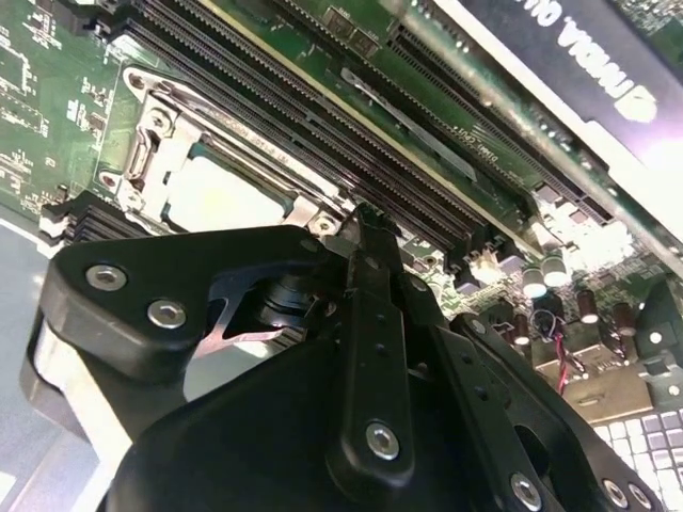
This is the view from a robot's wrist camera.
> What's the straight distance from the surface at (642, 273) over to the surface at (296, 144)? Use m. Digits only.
0.134
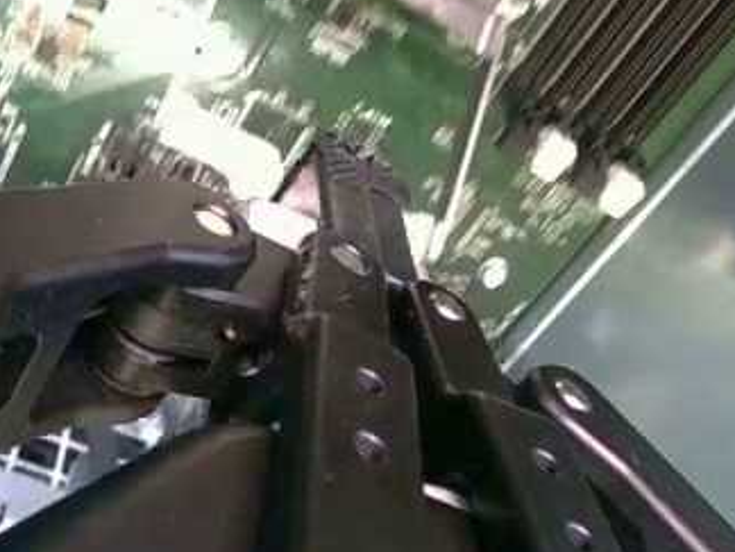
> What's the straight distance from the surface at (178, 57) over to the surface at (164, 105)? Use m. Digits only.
0.012
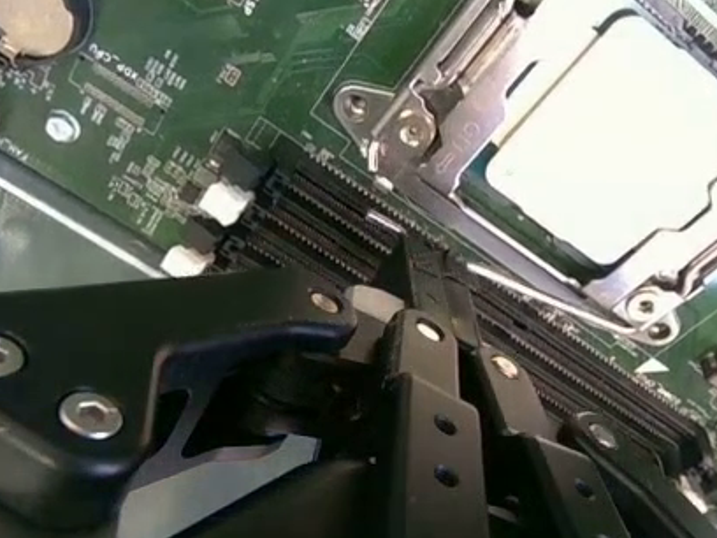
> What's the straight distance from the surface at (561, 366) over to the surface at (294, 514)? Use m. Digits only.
0.124
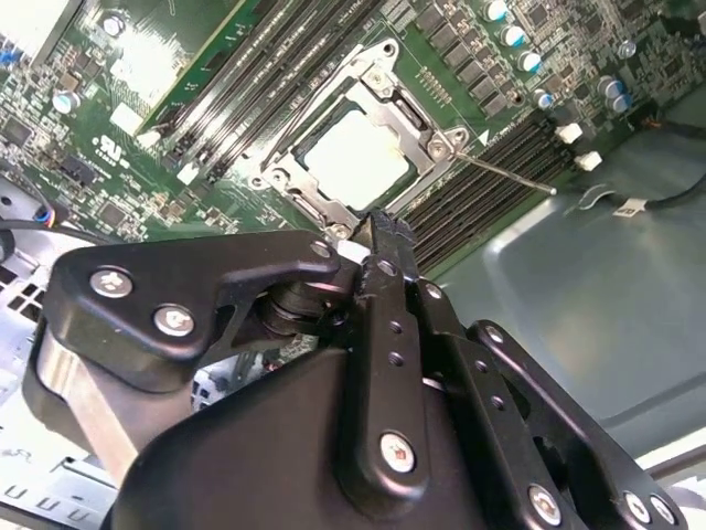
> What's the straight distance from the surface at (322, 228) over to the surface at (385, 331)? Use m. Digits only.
0.162
